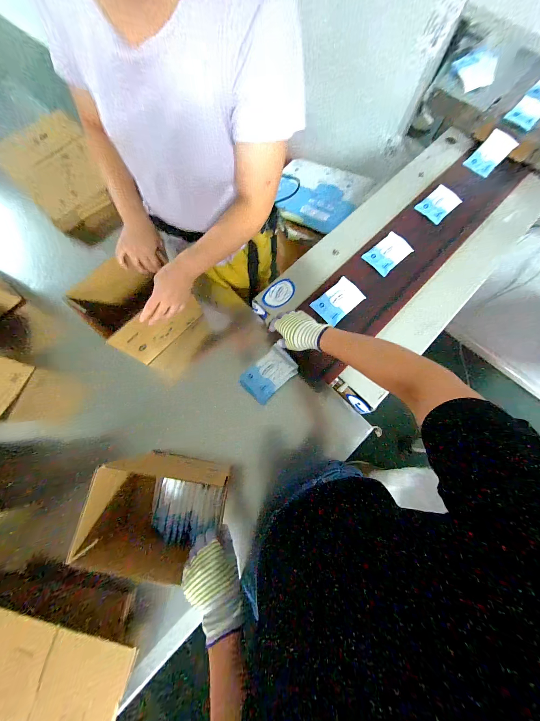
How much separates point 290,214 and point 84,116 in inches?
30.03

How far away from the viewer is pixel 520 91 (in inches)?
35.43

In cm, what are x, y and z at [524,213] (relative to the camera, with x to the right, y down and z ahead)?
(104.2, -60.1, 102.0)

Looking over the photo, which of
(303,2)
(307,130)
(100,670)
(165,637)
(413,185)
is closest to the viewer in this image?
(100,670)

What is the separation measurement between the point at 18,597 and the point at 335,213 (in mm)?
1508

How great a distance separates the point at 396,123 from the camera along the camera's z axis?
110.9 centimetres

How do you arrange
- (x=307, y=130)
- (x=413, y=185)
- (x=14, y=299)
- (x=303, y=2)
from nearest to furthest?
(x=14, y=299)
(x=413, y=185)
(x=303, y=2)
(x=307, y=130)

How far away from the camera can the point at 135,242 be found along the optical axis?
0.596 metres

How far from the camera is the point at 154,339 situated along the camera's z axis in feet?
2.143

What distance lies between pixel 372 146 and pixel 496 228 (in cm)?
70.0

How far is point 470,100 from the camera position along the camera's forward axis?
37.91 inches

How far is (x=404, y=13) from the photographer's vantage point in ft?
3.040

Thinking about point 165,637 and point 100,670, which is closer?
point 100,670

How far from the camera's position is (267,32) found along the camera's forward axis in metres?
0.345

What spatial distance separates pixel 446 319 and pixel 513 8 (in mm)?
1061

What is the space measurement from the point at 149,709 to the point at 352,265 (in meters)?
1.119

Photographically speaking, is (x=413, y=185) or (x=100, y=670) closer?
(x=100, y=670)

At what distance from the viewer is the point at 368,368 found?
1.372 ft

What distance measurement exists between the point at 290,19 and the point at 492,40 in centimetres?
108.3

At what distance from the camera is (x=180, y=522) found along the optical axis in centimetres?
53.2

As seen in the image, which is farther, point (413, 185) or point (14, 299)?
point (413, 185)

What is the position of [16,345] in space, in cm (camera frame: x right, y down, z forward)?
(-74.2, -4.3, 72.8)

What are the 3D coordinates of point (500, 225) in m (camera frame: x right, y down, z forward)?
(1.038, -0.606, 1.123)
